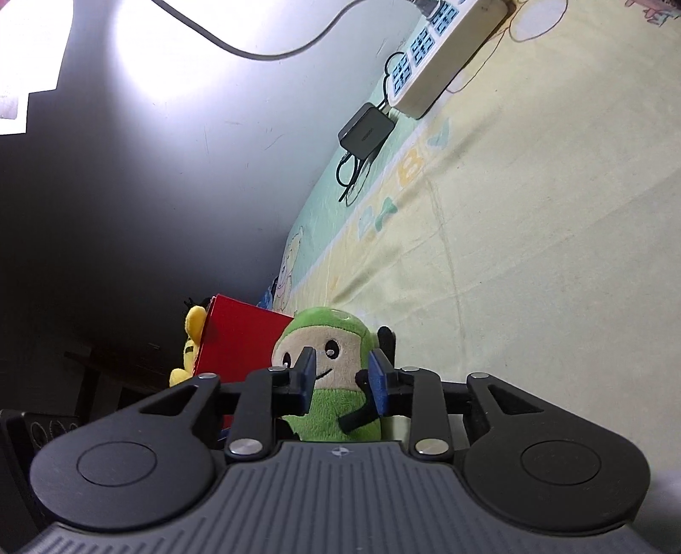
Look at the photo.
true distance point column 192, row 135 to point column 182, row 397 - 27 inches
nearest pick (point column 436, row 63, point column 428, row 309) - Point column 428, row 309
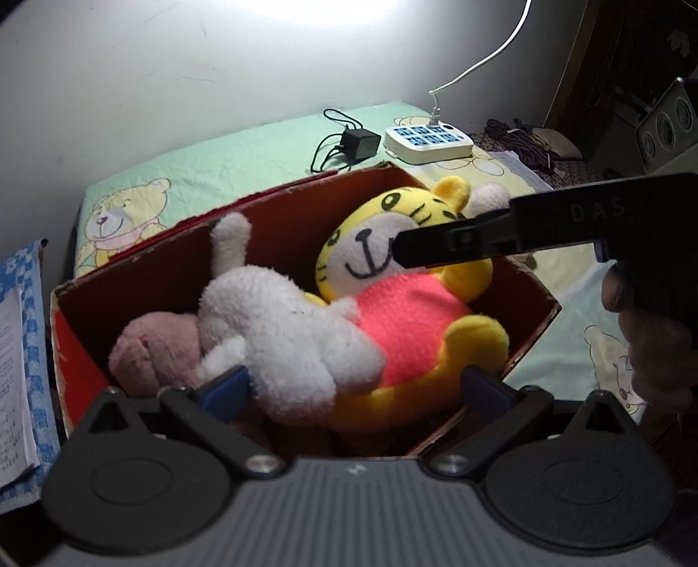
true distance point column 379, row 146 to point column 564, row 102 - 46 inches
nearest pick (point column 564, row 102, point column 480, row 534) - Point column 480, row 534
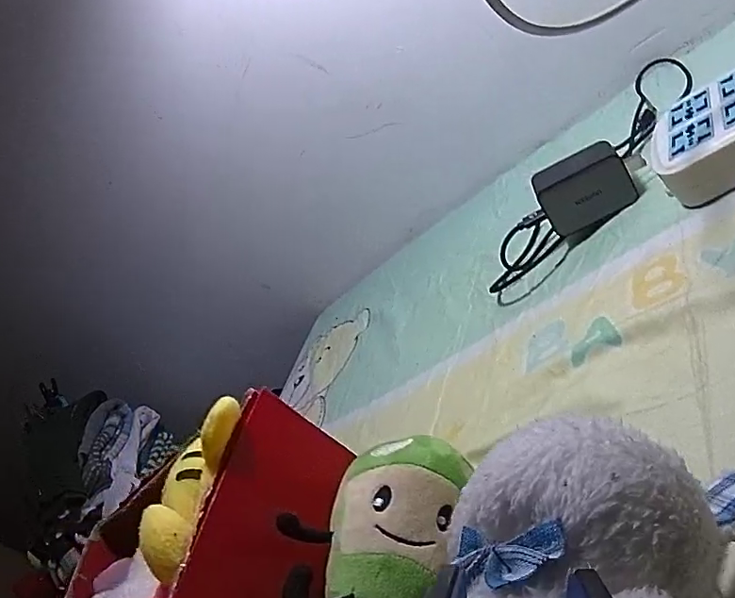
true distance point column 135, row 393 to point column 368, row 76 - 29 inches
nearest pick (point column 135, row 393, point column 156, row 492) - Point column 156, row 492
